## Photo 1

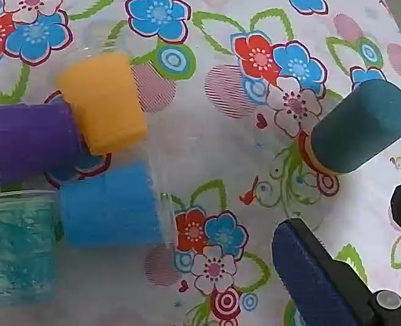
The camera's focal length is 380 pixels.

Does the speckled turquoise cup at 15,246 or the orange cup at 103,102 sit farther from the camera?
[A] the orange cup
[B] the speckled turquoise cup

A

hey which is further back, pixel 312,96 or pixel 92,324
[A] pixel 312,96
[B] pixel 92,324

A

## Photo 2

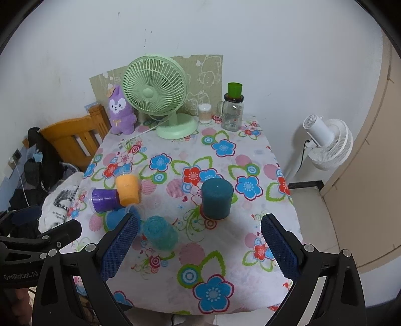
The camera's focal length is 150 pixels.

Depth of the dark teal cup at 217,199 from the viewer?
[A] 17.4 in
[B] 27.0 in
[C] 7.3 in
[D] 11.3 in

D

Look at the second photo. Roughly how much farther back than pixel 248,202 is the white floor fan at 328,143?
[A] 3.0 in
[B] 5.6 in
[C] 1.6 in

B

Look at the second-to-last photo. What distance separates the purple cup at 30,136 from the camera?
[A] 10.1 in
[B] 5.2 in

A

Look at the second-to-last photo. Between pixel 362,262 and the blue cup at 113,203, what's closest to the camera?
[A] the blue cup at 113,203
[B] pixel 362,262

A

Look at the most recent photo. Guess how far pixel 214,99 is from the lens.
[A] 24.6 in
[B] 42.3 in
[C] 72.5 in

A

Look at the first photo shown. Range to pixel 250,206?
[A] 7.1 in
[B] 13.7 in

B

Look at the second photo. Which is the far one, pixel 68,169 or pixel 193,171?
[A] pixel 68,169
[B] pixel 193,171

A

